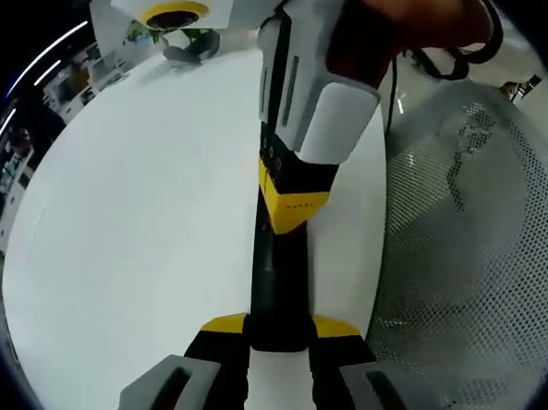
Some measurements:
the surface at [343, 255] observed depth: 136 millimetres
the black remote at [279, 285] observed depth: 110 millimetres
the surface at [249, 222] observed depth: 154 millimetres
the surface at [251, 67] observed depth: 338 millimetres
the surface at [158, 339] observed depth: 105 millimetres
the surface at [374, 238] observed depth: 141 millimetres
